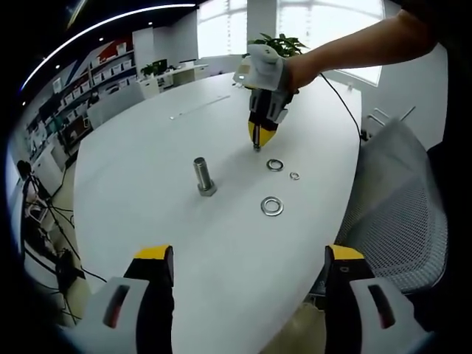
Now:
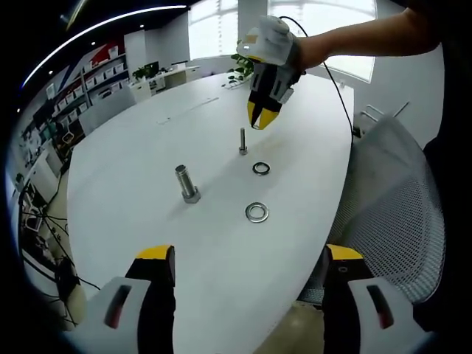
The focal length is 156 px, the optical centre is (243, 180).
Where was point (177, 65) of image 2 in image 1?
[185, 63]
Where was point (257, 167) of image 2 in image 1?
[270, 164]
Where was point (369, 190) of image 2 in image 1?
[376, 190]
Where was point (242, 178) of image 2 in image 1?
[256, 174]
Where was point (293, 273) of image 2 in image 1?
[306, 266]
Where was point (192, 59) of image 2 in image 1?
[200, 57]
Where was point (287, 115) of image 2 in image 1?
[298, 116]
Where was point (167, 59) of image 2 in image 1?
[176, 57]
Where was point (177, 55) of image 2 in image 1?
[185, 53]
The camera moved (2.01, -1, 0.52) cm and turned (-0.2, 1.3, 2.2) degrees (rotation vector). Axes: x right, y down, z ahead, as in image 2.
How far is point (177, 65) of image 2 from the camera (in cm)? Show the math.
In image 1: (185, 63)
Lens distortion: too large to triangulate
Depth by eye ≈ 241.9 cm
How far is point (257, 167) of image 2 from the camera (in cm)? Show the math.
In image 1: (270, 164)
Lens distortion: small
With the camera's turn undone = (270, 164) rotated by (0.2, -1.3, -2.2) degrees = (266, 163)
Shift in x = 266 − 257 = 9 px, too small to triangulate
Depth by eye ≈ 31.1 cm
